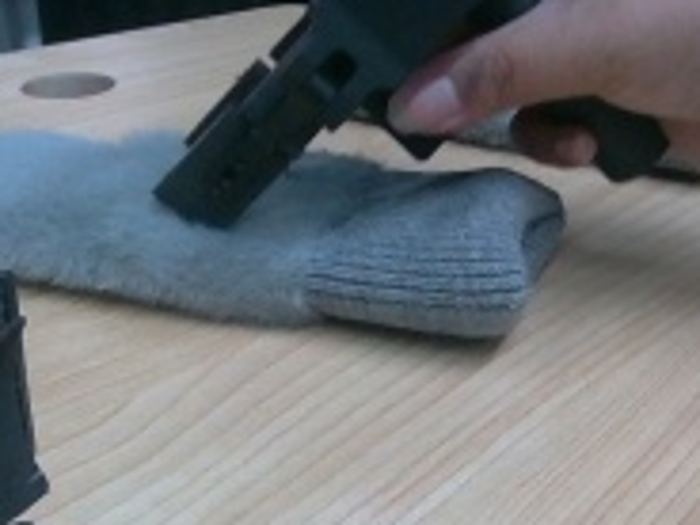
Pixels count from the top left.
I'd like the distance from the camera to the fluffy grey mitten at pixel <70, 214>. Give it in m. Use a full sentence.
The distance from the camera to the fluffy grey mitten at pixel <70, 214> is 0.254 m.

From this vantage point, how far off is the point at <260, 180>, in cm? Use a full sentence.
The depth of the point at <260, 180> is 24.0 cm.

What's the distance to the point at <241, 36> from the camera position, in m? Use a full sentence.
The distance between the lens and the point at <241, 36> is 0.566 m.

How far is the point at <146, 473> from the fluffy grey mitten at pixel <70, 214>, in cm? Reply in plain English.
Straight-line distance, the point at <146, 473> to the fluffy grey mitten at pixel <70, 214>: 9.9 cm.

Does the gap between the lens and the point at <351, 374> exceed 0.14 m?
yes

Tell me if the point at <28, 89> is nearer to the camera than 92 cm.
yes

